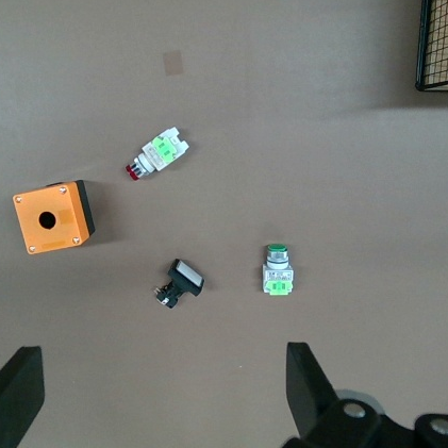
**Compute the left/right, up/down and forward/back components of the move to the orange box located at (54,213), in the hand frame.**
left 15.9cm, up 1.3cm, forward 33.7cm

